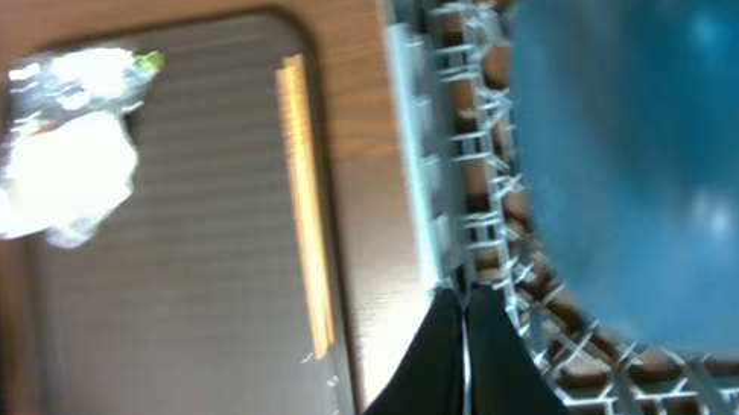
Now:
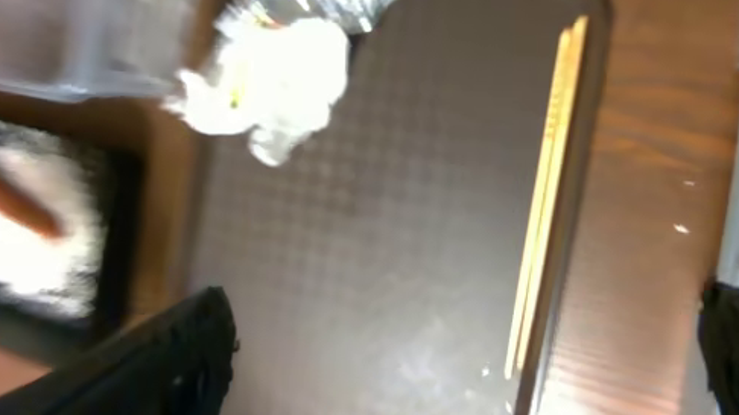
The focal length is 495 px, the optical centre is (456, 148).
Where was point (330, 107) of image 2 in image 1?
[129, 180]
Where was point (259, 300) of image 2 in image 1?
[110, 363]
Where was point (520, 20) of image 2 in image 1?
[251, 69]
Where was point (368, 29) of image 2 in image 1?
[133, 107]
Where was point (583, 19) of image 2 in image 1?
[298, 54]
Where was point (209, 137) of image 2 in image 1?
[26, 239]
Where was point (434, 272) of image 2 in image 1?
[243, 292]
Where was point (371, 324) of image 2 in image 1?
[207, 352]
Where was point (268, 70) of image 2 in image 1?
[52, 166]
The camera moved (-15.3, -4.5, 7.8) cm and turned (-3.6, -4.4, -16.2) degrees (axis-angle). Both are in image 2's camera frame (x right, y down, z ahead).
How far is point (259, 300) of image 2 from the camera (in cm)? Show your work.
Match in image 1: (110, 363)
Lens distortion: small
Corrected for the turn = (110, 363) rotated by (3.6, 4.4, 16.2) degrees = (131, 226)
Disparity in x = 131 - 259 = -128 px
Pixels from centre = 131 - 456 = -325 px
Depth = (focal length * move right - pixels from centre * move ahead) / disparity = (495 * (-15.3) - (-325) * 7.8) / (-128) = (-7573.5 - (-2535)) / (-128) = -5038.5 / (-128) = 39.4 cm
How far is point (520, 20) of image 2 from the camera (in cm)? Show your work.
Match in image 1: (251, 69)
Lens distortion: small
Corrected for the turn = (251, 69) rotated by (3.6, 4.4, 16.2) degrees = (325, -9)
Disparity in x = 325 - 520 = -195 px
Pixels from centre = 325 - 456 = -131 px
Depth = (focal length * move right - pixels from centre * move ahead) / disparity = (495 * (-15.3) - (-131) * 7.8) / (-195) = (-7573.5 - (-1021.8)) / (-195) = -6551.7 / (-195) = 33.6 cm
